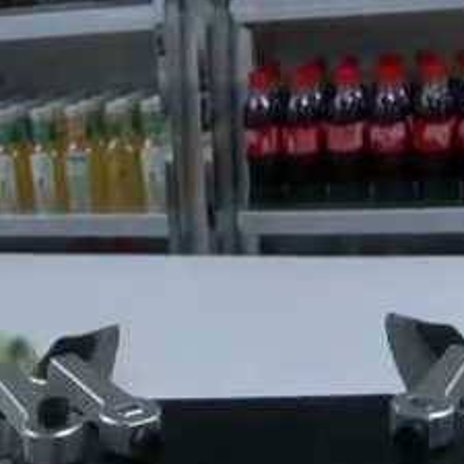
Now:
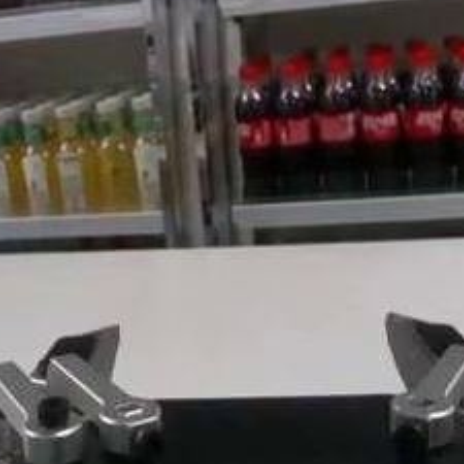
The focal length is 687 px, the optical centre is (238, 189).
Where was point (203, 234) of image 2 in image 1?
[207, 238]
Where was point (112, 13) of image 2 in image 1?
[124, 14]
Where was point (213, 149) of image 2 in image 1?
[220, 154]
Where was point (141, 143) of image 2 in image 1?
[148, 145]
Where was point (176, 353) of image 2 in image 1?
[172, 363]
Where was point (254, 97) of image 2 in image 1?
[263, 104]
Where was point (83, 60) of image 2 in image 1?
[94, 60]
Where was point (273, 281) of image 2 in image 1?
[272, 293]
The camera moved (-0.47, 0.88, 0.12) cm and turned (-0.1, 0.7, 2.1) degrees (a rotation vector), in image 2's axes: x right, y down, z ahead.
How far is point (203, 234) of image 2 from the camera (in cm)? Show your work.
Match in image 1: (207, 238)
Lens distortion: small
With the camera's turn undone = (207, 238) rotated by (0.1, -0.7, -2.1) degrees = (200, 238)
Parallax in y = 238 − 234 = 4 px, too small to triangulate
Depth ≈ 111.9 cm
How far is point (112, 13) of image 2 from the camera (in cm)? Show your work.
Match in image 1: (124, 14)
Lens distortion: small
With the camera's turn undone = (124, 14) rotated by (0.1, -0.7, -2.1) degrees = (109, 17)
Parallax in y = 17 − 13 = 4 px, too small to triangulate
Depth ≈ 114.9 cm
